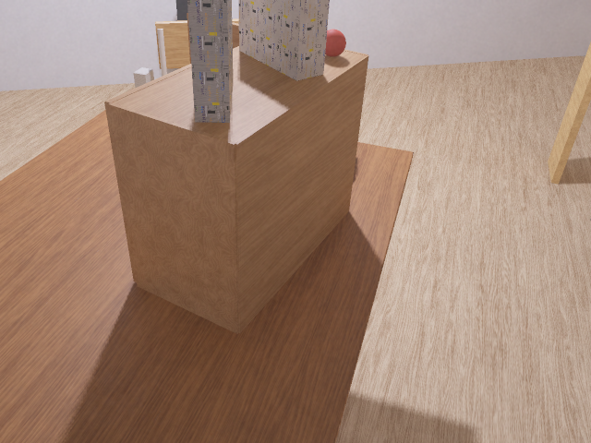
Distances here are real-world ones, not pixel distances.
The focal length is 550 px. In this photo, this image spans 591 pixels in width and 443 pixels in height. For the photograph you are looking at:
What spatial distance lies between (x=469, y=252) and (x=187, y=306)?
189.4cm

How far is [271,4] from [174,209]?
0.437 meters

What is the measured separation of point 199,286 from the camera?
1064mm

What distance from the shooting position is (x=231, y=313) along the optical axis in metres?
1.056

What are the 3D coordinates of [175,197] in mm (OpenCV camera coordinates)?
(-212, -42, 969)

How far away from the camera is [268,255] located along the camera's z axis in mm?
1079

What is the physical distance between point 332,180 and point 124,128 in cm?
50.3

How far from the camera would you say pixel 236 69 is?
3.612 ft

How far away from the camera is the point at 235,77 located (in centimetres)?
106.8

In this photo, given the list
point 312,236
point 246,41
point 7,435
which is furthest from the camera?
point 312,236

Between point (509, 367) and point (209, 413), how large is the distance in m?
1.537

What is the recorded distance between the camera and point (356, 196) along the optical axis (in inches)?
59.66

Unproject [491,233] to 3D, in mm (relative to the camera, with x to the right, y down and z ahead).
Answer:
(1012, 60, 2823)

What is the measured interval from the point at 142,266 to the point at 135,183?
0.205 metres

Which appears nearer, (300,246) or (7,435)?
(7,435)

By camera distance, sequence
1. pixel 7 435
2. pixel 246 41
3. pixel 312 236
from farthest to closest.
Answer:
pixel 312 236
pixel 246 41
pixel 7 435

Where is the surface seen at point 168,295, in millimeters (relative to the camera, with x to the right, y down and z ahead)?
(-263, 154, 1135)

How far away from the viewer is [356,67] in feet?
3.845

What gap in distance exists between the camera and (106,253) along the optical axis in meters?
1.262

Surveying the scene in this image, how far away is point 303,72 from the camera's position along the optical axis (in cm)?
106.5

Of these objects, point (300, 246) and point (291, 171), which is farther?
point (300, 246)

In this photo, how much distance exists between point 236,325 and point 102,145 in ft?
2.933

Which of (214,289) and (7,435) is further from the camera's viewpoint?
(214,289)
